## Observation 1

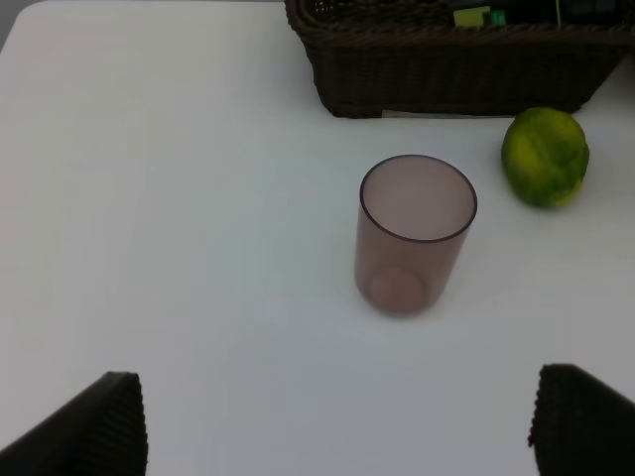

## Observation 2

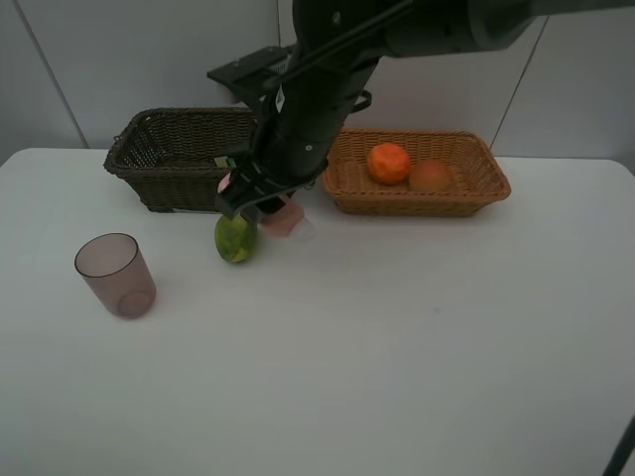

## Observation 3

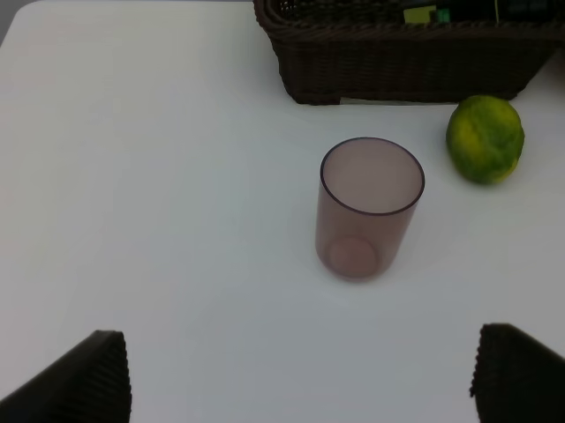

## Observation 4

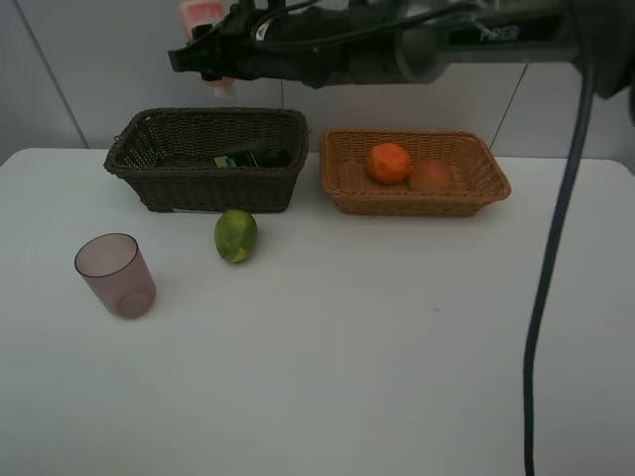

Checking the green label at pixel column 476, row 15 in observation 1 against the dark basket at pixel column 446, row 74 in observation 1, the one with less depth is the dark basket.
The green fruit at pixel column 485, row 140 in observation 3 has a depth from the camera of 43 centimeters.
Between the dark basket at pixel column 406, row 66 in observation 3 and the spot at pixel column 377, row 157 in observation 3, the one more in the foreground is the spot at pixel column 377, row 157 in observation 3.
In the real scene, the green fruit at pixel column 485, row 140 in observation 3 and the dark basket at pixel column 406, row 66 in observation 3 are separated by 10 centimeters, point to point.
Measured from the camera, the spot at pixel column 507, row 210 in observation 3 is 45 centimeters away.
